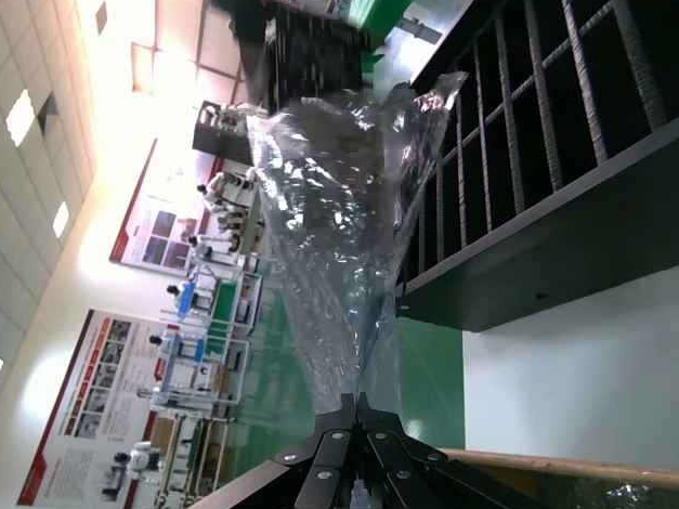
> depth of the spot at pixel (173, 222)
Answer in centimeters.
758 cm
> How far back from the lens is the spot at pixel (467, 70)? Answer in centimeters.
52 cm
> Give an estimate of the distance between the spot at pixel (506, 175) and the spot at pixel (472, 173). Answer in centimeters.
5 cm
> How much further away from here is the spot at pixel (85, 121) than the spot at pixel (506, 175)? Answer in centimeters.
620 cm
